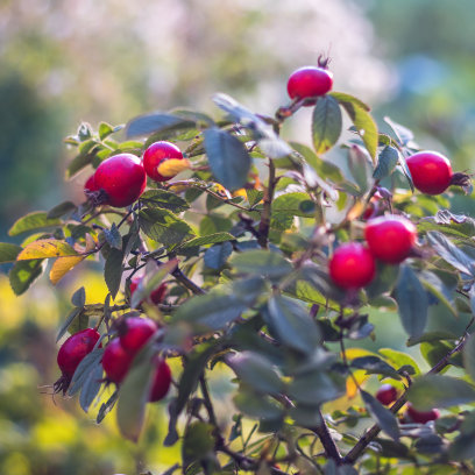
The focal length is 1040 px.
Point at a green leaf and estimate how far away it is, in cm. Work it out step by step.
Pixel: (135, 395)
Endpoints: (127, 438), (147, 345)
Size in pixels = √((147 - 127)² + (438 - 345)²) = 95 px
Physical size ≈ 2.5 cm
Distance = focal length × physical size / size in pixels = 1040 × 2.5 / 95 = 27.4 cm
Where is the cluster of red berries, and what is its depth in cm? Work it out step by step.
Pixel: (114, 355)
Endpoints: (58, 353), (165, 361)
Size in pixels = √((165 - 58)² + (361 - 353)²) = 107 px
Physical size ≈ 3.0 cm
Distance = focal length × physical size / size in pixels = 1040 × 3.0 / 107 = 29.2 cm
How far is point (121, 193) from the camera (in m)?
0.323
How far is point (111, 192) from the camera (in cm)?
32.2
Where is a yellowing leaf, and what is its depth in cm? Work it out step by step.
Pixel: (47, 249)
Endpoints: (19, 254), (72, 248)
Size in pixels = √((72 - 19)² + (254 - 248)²) = 53 px
Physical size ≈ 1.7 cm
Distance = focal length × physical size / size in pixels = 1040 × 1.7 / 53 = 33.4 cm
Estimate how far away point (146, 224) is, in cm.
32.7
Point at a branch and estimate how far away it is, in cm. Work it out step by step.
Pixel: (398, 406)
Endpoints: (344, 462), (467, 327)
Size in pixels = √((467 - 344)² + (462 - 327)²) = 183 px
Physical size ≈ 5.7 cm
Distance = focal length × physical size / size in pixels = 1040 × 5.7 / 183 = 32.4 cm
